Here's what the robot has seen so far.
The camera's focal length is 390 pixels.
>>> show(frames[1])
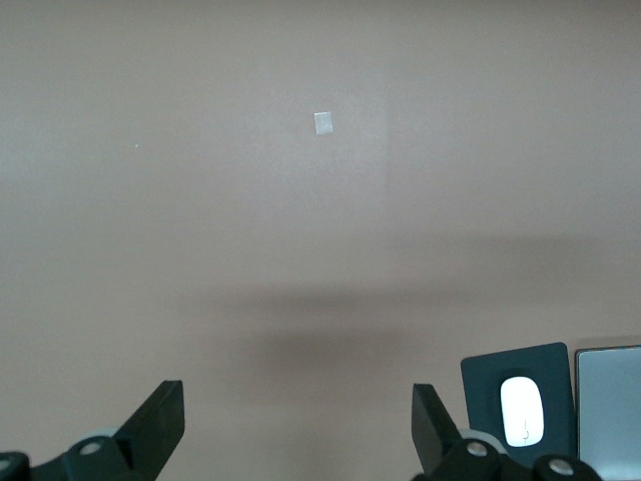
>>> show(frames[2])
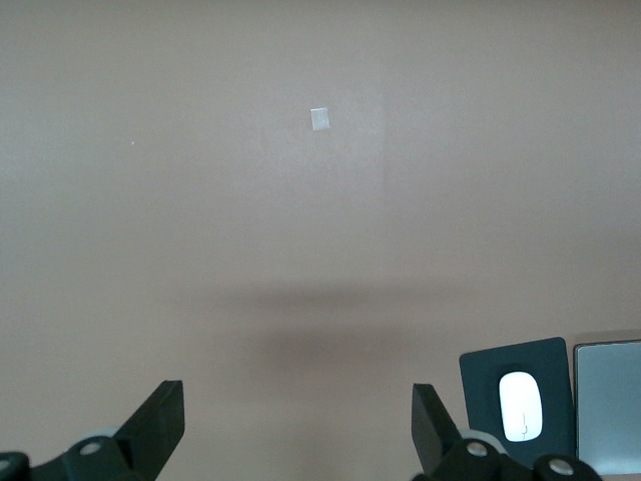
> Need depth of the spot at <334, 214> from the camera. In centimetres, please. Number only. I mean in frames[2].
57.3
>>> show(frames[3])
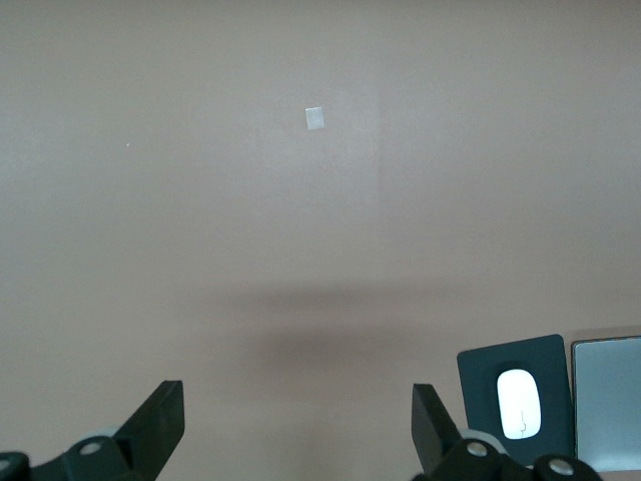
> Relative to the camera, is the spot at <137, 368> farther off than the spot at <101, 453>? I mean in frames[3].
Yes.
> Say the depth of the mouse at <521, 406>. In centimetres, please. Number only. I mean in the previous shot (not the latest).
57.4
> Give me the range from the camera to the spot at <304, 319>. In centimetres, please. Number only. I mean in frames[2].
59.2
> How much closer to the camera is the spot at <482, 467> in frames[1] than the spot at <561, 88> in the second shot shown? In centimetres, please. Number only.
44.3
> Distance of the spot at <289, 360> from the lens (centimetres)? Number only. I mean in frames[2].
60.1
